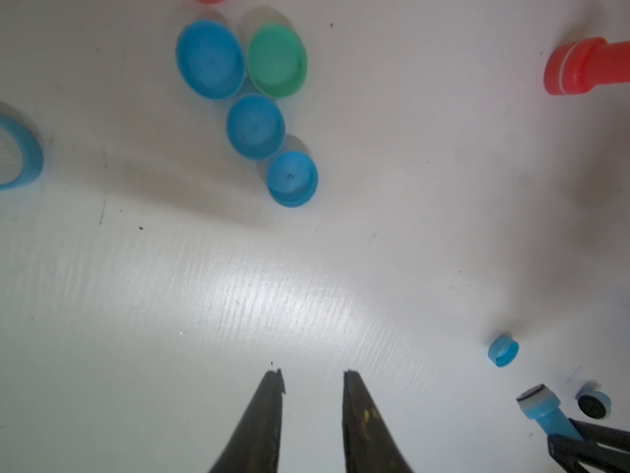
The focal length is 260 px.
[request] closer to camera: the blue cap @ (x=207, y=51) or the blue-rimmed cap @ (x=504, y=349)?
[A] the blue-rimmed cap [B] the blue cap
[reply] B
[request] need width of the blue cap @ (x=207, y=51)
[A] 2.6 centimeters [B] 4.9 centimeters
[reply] A
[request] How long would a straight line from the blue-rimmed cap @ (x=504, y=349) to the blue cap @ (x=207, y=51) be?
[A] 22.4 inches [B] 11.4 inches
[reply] B
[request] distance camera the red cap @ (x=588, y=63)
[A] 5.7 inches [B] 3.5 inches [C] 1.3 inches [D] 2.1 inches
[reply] A
